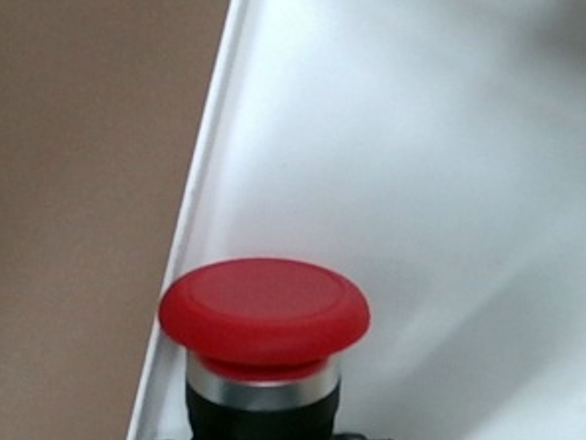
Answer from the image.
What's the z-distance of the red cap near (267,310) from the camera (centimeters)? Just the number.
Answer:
13.6
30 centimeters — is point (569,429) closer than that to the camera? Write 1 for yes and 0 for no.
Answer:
1
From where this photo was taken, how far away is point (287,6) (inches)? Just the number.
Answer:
5.4
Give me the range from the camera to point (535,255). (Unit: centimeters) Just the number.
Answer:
16.9
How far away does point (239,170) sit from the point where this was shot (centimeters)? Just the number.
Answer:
15.0
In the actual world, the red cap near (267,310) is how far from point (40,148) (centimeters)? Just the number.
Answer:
20.0
